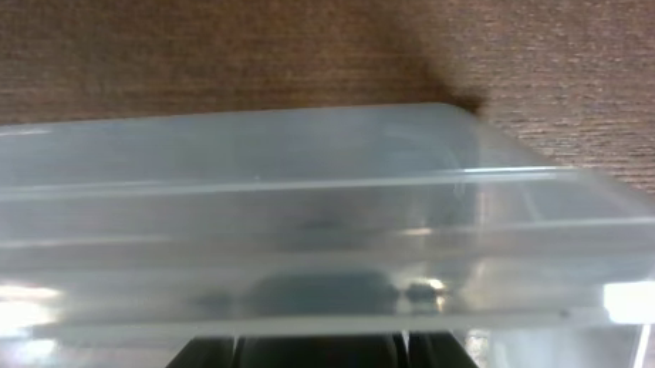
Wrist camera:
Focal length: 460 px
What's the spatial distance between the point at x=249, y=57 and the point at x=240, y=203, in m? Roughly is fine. around 0.05 m
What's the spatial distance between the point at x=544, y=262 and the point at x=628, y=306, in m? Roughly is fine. around 0.03 m
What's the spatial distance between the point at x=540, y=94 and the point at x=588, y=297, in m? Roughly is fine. around 0.07 m
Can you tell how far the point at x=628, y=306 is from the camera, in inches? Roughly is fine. around 6 in
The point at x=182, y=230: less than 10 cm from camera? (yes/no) no
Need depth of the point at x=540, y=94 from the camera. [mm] around 132 mm
